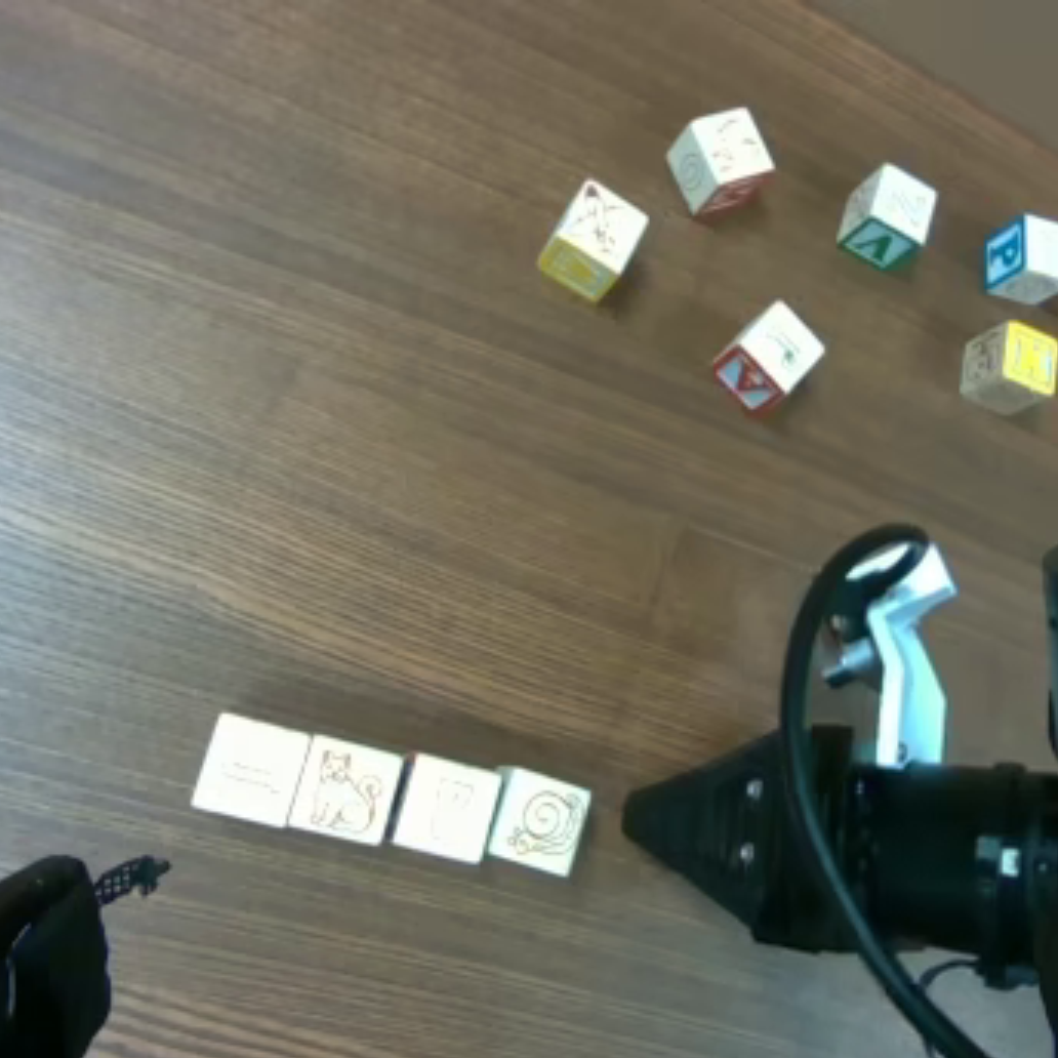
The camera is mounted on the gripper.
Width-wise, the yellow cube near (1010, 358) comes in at 4.0cm.
